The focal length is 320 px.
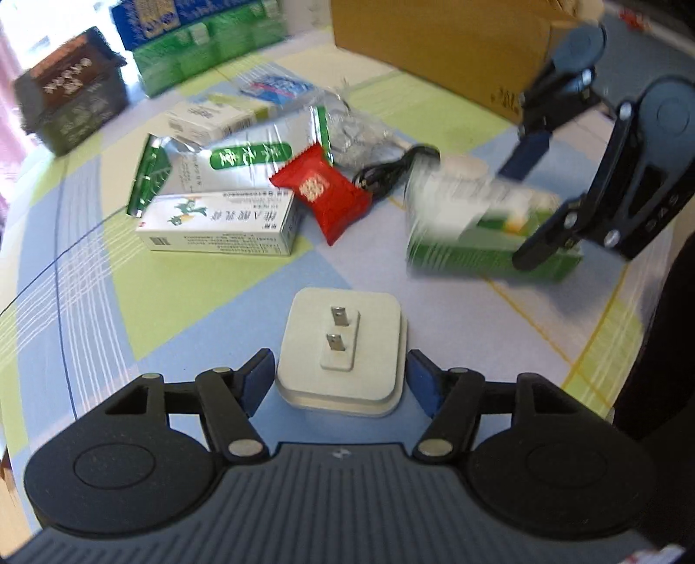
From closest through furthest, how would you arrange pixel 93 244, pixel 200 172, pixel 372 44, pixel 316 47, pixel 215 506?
pixel 215 506 → pixel 200 172 → pixel 93 244 → pixel 372 44 → pixel 316 47

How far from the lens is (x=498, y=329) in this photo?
6.91 inches

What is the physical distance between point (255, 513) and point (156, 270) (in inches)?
8.87

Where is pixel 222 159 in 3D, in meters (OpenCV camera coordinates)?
(-0.090, -0.089, 0.223)

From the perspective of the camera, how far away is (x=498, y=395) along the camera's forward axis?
0.086m

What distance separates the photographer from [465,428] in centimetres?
6.6

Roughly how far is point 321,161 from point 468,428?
0.641ft

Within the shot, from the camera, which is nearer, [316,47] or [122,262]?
[122,262]

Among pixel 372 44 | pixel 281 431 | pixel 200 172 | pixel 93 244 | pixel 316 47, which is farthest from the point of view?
pixel 316 47

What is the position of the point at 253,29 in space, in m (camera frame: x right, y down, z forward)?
(-0.146, -0.415, 0.413)

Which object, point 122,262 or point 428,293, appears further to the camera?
point 122,262

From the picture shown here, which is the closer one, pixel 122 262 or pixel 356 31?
pixel 122 262

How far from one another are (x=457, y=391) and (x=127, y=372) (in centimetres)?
20.4

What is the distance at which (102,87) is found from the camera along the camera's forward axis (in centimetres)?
33.1

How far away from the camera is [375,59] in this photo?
0.391 m

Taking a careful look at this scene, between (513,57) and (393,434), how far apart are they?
1.116 feet

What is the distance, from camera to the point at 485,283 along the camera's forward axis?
0.632ft

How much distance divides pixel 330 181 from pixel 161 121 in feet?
1.020

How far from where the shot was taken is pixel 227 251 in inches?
8.68

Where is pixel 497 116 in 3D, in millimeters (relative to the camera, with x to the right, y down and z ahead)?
(175, -179, 299)

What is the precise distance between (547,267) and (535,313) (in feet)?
0.099

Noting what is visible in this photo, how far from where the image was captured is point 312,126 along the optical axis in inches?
9.41

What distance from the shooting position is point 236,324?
19.3cm
